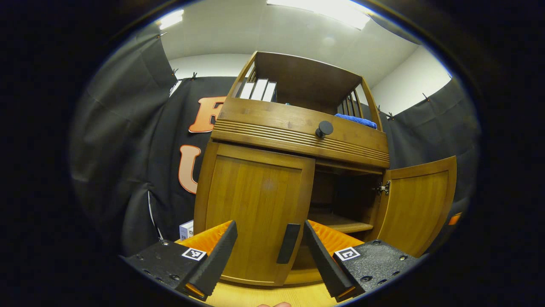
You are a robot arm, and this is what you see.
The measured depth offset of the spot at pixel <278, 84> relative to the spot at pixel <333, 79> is 0.13 m.
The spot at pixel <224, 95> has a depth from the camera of 0.77 m.
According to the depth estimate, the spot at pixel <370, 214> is 0.33 m from the camera.
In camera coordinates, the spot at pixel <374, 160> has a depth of 0.32 m.
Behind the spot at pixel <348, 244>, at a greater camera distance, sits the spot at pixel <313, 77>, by 0.52 m.
